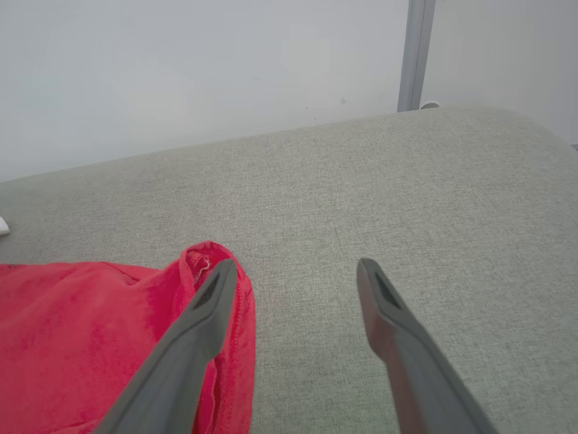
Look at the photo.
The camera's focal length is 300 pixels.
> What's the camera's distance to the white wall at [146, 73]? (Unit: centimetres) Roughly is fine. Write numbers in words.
forty-seven centimetres
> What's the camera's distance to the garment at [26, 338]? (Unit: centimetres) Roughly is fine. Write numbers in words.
twenty centimetres
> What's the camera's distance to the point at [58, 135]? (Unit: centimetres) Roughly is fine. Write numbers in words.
fifty-two centimetres
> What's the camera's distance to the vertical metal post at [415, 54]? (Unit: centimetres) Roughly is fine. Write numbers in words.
fifty-two centimetres
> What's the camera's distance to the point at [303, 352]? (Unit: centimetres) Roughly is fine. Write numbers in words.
nineteen centimetres
